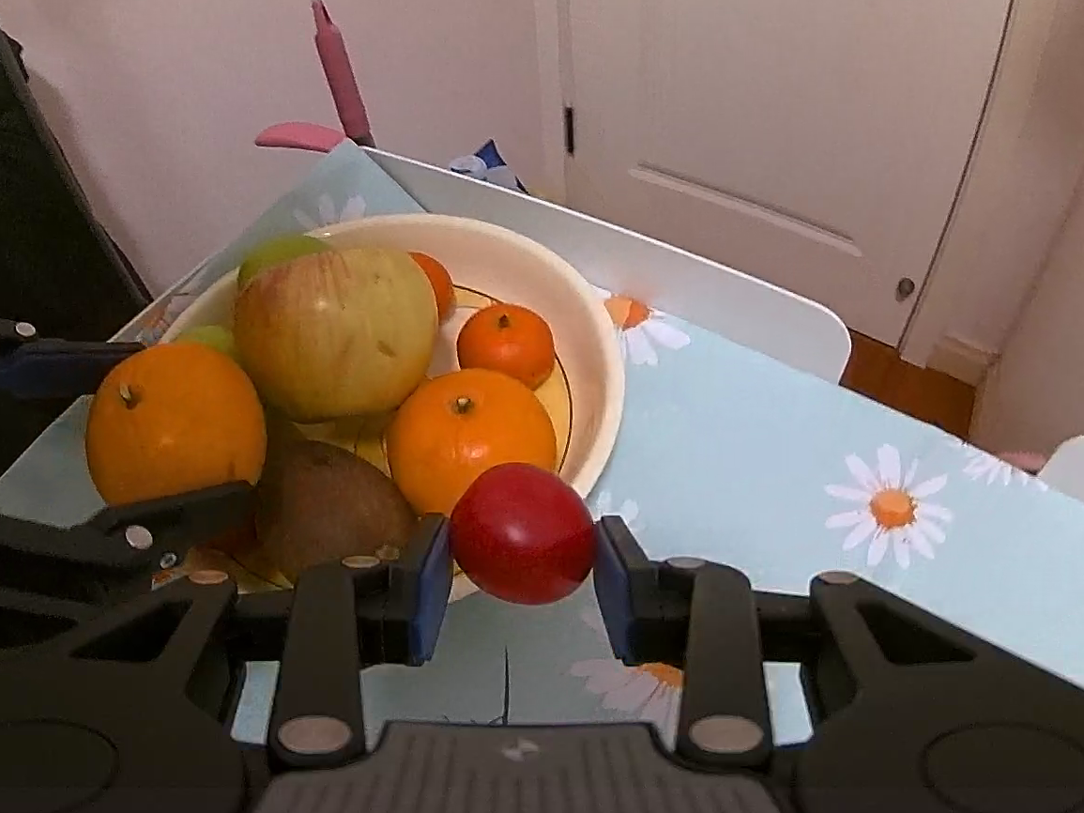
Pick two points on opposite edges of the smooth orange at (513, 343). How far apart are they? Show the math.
Real span ≈ 3.7 cm
Opposite edges: (462, 328), (554, 355)
Span in pixels = √((554 - 462)² + (355 - 328)²) = 96 px
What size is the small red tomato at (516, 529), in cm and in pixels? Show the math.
Real span ≈ 3.0 cm
Opposite edges: (471, 484), (575, 588)
Span in pixels = √((575 - 471)² + (588 - 484)²) = 147 px
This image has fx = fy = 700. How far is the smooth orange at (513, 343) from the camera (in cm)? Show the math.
Distance from the camera = focal length · real span / span in pixels = 700 · 3.7 / 96 = 27.0 cm
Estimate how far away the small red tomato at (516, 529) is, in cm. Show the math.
Distance from the camera = focal length · real span / span in pixels = 700 · 3.0 / 147 = 14.3 cm
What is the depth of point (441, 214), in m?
0.323
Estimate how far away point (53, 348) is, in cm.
18.9
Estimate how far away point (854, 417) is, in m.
0.268
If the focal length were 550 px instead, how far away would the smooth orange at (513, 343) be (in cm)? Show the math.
Distance from the camera = focal length · real span / span in pixels = 550 · 3.7 / 96 = 21.2 cm
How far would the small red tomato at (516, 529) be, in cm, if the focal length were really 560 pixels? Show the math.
Distance from the camera = focal length · real span / span in pixels = 560 · 3.0 / 147 = 11.4 cm
